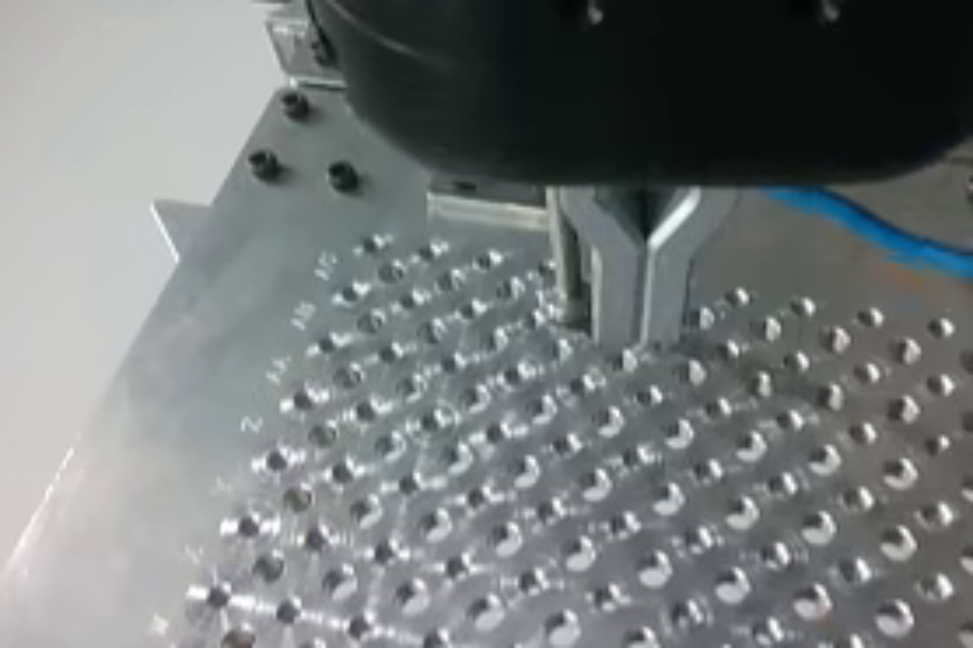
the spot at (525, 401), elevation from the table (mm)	0
